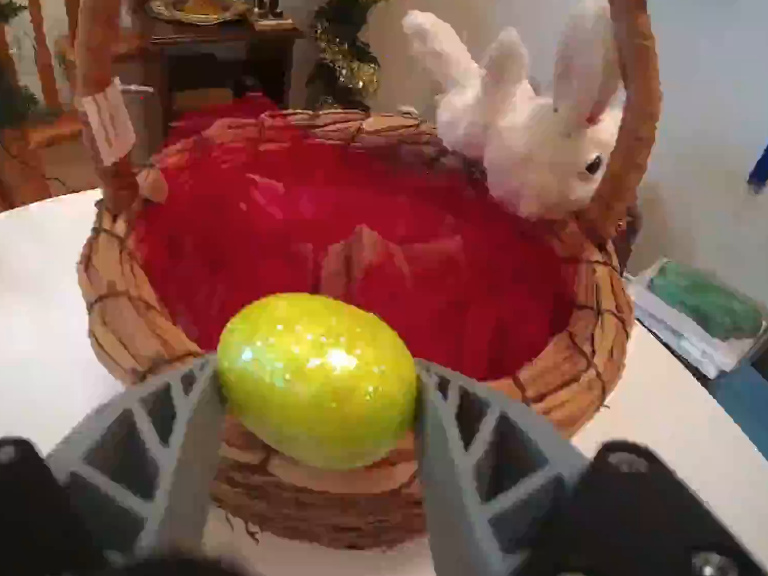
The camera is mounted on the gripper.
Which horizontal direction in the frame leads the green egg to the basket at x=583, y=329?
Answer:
right
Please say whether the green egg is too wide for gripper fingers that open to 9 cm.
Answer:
no
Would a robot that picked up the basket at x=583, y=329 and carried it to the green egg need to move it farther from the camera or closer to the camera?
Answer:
closer
